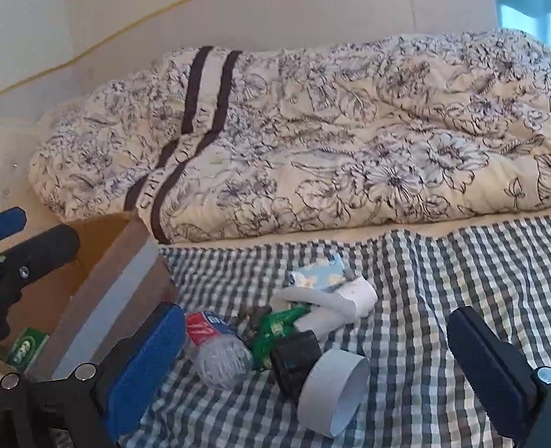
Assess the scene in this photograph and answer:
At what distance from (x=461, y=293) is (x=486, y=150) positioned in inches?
9.60

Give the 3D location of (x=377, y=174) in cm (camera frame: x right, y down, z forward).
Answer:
(15.7, -7.6, 46.6)

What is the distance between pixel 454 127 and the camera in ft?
1.609

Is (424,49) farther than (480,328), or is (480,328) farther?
(424,49)

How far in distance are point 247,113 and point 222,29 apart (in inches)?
22.36

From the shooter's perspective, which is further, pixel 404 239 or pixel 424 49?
pixel 424 49

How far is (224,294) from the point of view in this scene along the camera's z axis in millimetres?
449

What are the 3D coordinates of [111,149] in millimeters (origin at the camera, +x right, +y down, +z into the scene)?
(-501, -218, 843)

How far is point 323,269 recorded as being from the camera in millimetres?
405

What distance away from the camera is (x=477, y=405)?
209mm

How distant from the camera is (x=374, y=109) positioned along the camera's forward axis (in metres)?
0.663

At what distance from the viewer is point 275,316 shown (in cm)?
34.8

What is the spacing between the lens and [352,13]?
0.941m

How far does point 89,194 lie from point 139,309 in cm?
55.0

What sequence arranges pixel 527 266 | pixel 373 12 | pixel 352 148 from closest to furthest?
pixel 527 266 → pixel 352 148 → pixel 373 12

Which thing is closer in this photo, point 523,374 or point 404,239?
point 523,374

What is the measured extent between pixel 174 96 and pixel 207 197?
1.378ft

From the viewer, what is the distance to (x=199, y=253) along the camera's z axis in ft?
1.825

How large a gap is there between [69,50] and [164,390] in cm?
189.4

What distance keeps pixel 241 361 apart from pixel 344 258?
210 millimetres

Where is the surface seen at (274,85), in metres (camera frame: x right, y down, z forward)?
(-0.012, -0.403, 0.860)

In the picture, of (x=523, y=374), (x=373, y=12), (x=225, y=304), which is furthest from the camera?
(x=373, y=12)

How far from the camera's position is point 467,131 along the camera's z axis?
1.539 ft
